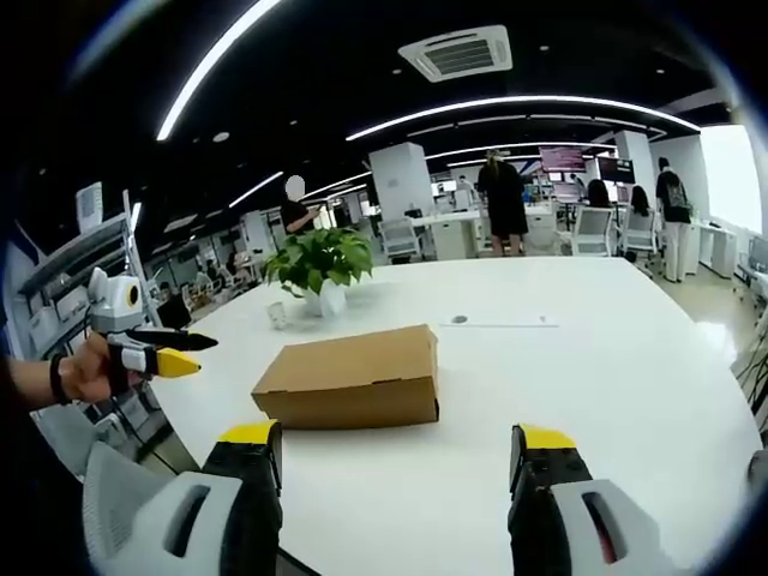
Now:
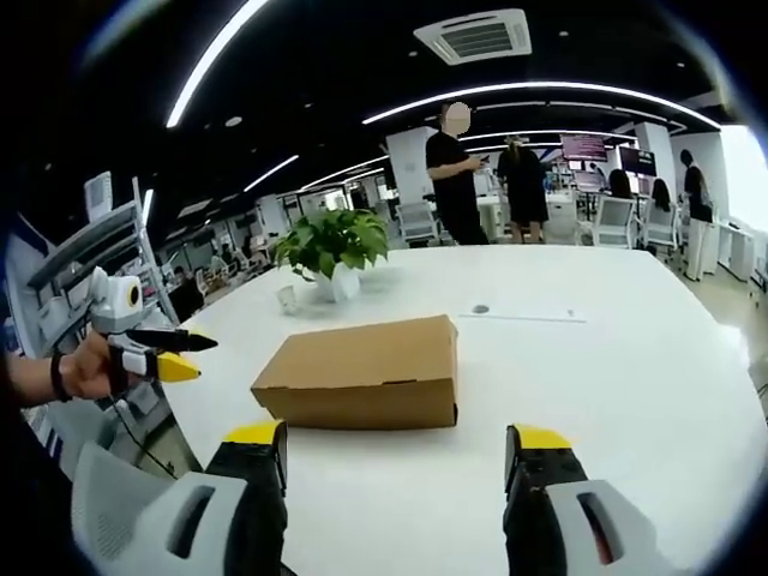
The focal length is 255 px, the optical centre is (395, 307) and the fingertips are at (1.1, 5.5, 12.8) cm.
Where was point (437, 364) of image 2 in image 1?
[420, 366]
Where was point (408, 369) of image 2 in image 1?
[394, 370]
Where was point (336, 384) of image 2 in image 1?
[330, 386]
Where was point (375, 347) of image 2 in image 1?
[363, 353]
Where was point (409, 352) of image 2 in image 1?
[394, 356]
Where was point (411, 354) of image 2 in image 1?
[395, 358]
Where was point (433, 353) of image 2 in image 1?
[416, 356]
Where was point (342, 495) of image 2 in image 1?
[335, 488]
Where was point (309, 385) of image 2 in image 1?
[305, 388]
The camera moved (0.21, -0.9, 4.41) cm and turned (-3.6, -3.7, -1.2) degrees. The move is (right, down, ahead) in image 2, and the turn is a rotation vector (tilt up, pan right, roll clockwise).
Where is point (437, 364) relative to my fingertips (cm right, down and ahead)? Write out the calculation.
In image 1: (420, 366)
Lens distortion: small
With the camera's turn undone = (420, 366) rotated by (3.6, 3.7, 1.2) degrees = (435, 350)
Parallax in y = 350 - 364 = -14 px
Pixels from centre = 350 - 307 = 43 px
Depth = (focal length * move down - pixels from centre * move ahead) / parallax = (255 * (-0.9) - 43 * 4.41) / (-14) = (-229.5 - 189.63) / (-14) = -419.13 / (-14) = 29.9 cm
Right of the camera ~ 5.1 cm
Down from the camera ~ 6.9 cm
Offset = (right, down, depth) - fingertips = (5.1, 6.9, 29.9) - (1.1, 5.5, 12.8) = (4.0, 1.4, 17.1) cm
Would closing now pinch that exact spot? no
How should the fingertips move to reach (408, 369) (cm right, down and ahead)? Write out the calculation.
In image 1: (394, 370)
Lens distortion: too large to triangulate
Depth ~ 30.2 cm
Right of the camera = (x - centre x) * depth / focal length = (408 - 395) * 30.2 / 255 = 1.5 cm
Down from the camera = (y - centre y) * depth / focal length = (369 - 307) * 30.2 / 255 = 7.3 cm
Offset = (right, down, depth) - fingertips = (1.5, 7.3, 30.2) - (1.1, 5.5, 12.8) = (0.4, 1.8, 17.4) cm
Would closing now pinch that exact spot? no
